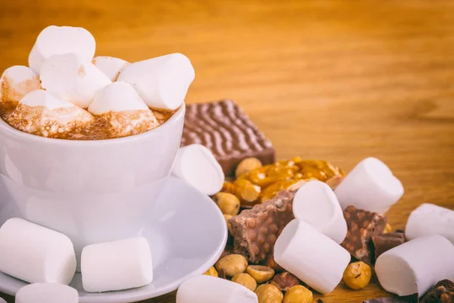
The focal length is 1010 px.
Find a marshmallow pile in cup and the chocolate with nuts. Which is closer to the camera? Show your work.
Marshmallow pile in cup: pixel (89, 89), depth ≈ 42.4 cm
Chocolate with nuts: pixel (362, 232), depth ≈ 47.5 cm
Compare the depths: 42.4 < 47.5
Closer to the camera: marshmallow pile in cup
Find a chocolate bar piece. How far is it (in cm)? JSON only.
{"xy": [225, 133], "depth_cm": 58.8}
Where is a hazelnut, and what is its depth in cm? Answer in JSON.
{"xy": [232, 264], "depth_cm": 46.1}
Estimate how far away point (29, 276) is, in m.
0.418
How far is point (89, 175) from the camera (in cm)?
41.8
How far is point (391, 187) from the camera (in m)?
0.503
